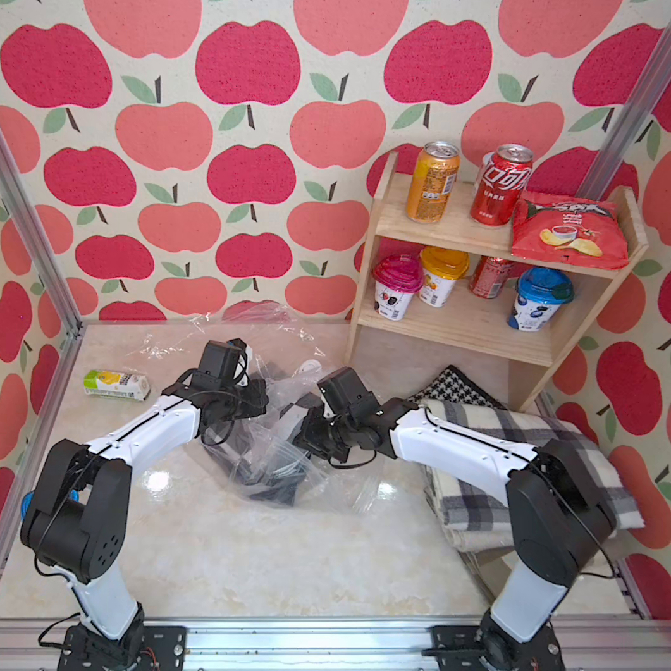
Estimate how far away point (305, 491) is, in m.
0.928
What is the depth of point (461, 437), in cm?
57.1
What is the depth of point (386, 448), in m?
0.656
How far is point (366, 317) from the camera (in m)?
0.952
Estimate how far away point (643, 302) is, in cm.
83.4
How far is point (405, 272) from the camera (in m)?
0.885
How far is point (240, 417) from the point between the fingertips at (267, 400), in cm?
10.3
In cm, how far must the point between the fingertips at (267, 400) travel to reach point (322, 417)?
14.6
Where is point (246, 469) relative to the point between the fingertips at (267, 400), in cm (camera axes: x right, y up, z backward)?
-3.9, -12.1, 8.3
